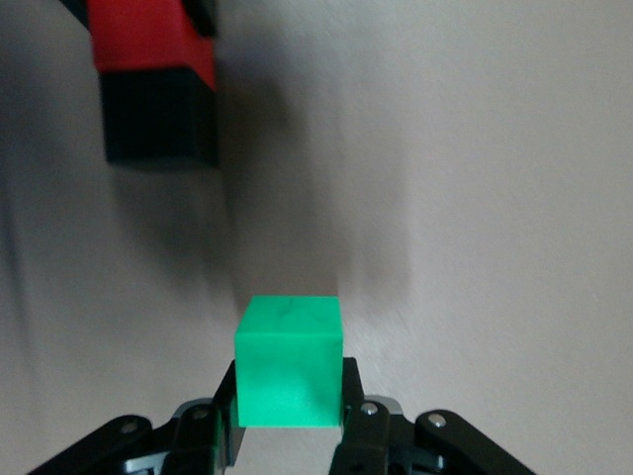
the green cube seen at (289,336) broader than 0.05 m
No

